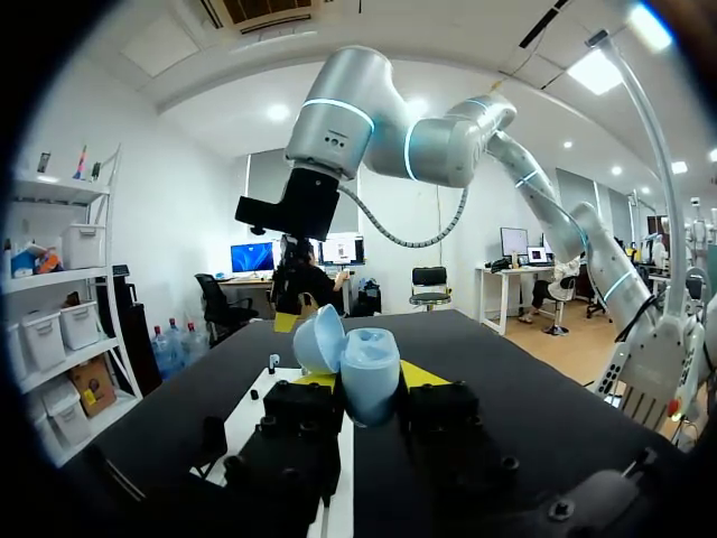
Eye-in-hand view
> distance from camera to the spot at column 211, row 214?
2.36 meters
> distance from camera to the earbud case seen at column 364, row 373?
0.10 meters
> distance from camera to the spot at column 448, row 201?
2.81 meters
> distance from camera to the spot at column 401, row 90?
1.67 meters
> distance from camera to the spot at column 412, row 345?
0.48 meters
